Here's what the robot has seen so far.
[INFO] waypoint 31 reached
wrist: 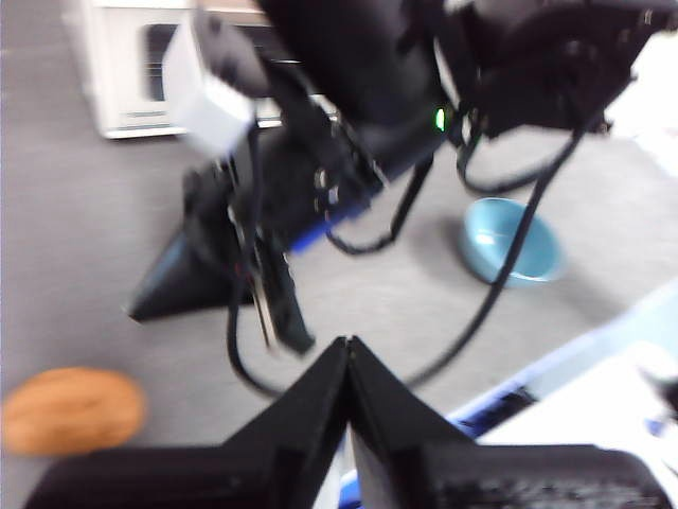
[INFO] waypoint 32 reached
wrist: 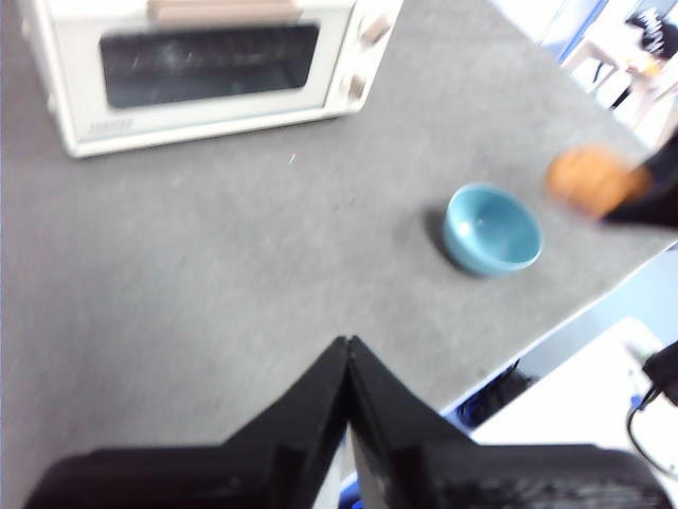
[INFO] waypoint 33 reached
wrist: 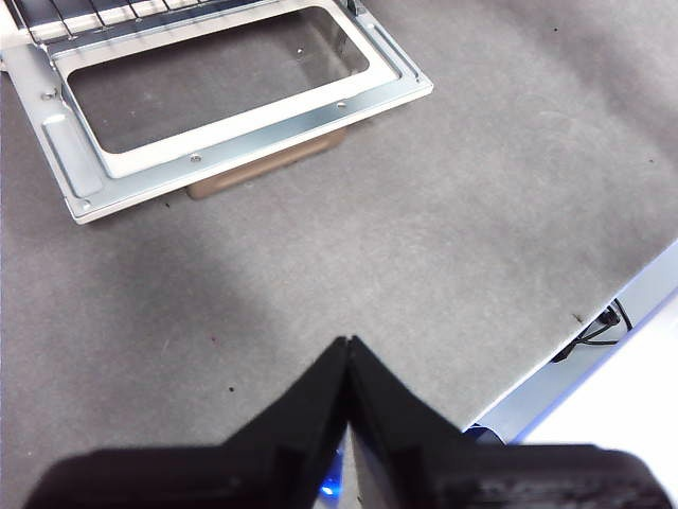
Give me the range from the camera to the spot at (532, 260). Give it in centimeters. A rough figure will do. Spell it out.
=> forty centimetres
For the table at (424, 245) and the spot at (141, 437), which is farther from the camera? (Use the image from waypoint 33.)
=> the table at (424, 245)
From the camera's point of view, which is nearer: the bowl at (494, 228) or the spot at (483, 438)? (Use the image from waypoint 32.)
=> the spot at (483, 438)
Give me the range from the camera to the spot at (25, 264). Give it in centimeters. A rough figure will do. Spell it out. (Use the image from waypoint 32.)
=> forty-four centimetres
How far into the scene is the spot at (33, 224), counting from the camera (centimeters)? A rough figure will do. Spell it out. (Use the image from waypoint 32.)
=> forty-six centimetres
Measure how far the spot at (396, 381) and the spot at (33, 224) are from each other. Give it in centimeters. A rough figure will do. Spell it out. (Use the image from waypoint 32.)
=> forty-eight centimetres
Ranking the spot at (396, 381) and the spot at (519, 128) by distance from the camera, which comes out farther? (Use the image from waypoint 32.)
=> the spot at (519, 128)
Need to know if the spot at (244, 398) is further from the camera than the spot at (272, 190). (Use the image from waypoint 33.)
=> no
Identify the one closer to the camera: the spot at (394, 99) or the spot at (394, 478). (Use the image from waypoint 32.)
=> the spot at (394, 478)
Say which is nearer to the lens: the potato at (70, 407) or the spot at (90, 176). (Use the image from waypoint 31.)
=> the potato at (70, 407)
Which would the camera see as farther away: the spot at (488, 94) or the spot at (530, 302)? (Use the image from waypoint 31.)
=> the spot at (530, 302)
